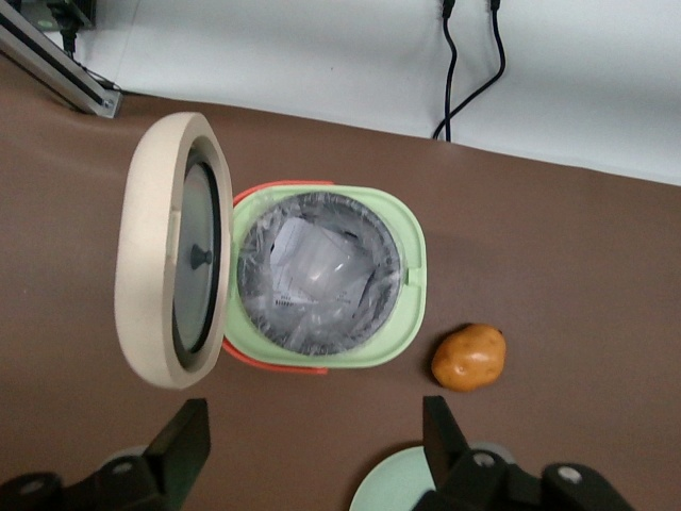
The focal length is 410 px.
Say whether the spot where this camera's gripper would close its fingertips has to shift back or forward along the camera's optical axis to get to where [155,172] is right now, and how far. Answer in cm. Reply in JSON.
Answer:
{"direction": "forward", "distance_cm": 6.5}

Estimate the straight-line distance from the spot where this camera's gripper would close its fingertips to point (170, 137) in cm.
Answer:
16.7

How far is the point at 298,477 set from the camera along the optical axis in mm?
501

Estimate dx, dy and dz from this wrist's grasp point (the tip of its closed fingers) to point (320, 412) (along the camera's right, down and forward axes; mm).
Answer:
(-21, 142, 356)

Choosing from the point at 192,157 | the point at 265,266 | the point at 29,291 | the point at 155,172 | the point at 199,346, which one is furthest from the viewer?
the point at 29,291

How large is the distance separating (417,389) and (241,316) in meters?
0.27

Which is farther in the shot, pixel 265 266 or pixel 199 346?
pixel 265 266

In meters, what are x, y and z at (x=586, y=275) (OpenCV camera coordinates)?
(0.311, 0.024, 0.525)

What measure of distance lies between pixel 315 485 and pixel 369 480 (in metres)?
0.07

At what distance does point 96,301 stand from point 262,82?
14.65 inches

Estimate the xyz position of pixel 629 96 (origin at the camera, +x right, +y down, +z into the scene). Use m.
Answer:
(0.389, -0.219, 0.556)

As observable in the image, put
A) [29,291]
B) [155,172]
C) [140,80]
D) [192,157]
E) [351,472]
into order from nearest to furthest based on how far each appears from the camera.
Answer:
[155,172] → [192,157] → [351,472] → [29,291] → [140,80]

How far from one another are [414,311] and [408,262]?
42 mm

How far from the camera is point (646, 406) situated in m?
0.50

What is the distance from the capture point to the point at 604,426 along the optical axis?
1.642 ft

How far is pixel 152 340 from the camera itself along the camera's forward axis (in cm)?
21.7

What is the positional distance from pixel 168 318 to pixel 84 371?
0.40m

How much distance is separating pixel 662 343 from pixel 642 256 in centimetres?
11.2

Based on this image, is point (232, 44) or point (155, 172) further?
point (232, 44)

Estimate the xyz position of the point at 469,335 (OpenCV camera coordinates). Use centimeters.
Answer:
(14.5, 9.3, 47.8)

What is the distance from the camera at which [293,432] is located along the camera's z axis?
50.9 centimetres

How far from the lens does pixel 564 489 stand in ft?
0.29

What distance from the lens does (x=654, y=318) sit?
51.6cm

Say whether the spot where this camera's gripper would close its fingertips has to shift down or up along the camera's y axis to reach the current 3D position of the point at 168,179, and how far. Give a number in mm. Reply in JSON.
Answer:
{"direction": "up", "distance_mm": 95}

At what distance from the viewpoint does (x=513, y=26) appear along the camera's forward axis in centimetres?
57.2

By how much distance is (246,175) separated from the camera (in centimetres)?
55.1
